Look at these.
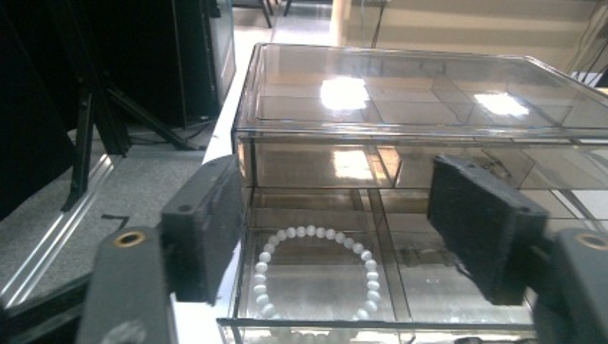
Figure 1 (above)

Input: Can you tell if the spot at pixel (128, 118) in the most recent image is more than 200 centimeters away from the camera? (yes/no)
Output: no
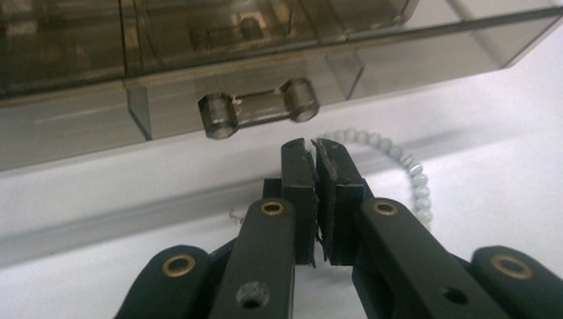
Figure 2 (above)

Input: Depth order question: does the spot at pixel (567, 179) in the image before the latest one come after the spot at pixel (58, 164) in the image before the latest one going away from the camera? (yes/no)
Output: no
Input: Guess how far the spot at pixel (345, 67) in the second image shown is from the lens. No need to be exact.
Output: 9 centimeters
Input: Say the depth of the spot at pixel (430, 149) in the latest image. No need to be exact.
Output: 14 centimeters
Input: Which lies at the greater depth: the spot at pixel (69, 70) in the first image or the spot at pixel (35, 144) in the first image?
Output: the spot at pixel (69, 70) in the first image
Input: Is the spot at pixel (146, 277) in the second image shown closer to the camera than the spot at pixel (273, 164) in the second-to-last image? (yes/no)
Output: yes
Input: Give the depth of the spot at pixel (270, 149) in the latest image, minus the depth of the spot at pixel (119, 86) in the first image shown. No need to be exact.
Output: -121 centimeters
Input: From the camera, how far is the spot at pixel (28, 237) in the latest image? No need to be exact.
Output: 11 centimeters
